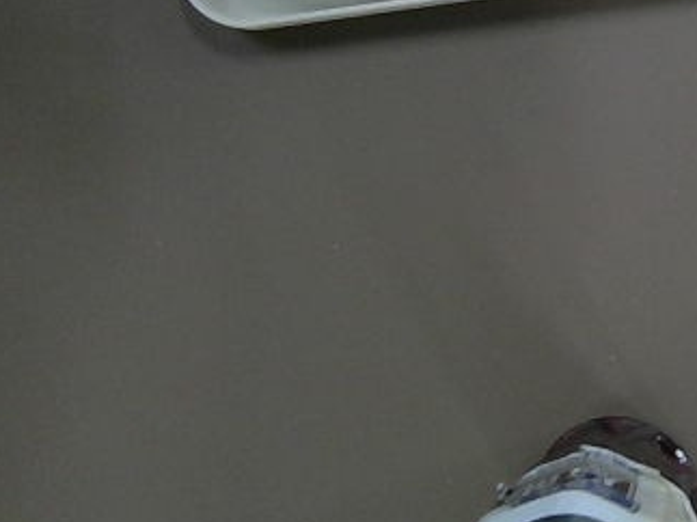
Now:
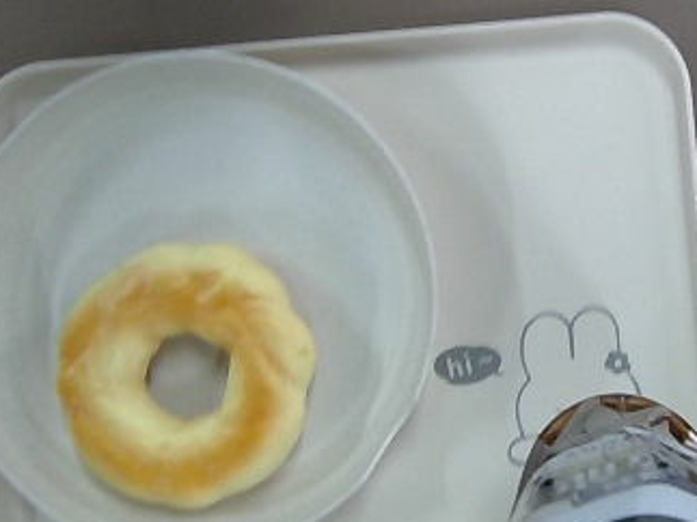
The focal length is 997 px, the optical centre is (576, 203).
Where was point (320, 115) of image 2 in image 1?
out of view
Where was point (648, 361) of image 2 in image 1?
out of view
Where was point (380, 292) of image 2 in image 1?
out of view
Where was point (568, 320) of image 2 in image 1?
out of view
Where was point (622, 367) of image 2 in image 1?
out of view
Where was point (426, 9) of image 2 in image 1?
out of view
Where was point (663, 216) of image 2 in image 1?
out of view
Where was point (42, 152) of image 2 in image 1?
out of view
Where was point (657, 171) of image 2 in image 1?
out of view
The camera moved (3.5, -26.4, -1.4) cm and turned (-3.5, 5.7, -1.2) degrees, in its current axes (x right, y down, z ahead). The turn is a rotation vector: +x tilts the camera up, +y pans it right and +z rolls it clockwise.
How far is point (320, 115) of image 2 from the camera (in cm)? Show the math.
Same point in image 1: out of view, so can't triangulate
Estimated depth ~ 41.6 cm
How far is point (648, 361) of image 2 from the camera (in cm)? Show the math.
Same point in image 1: out of view, so can't triangulate
Estimated depth ~ 42.5 cm
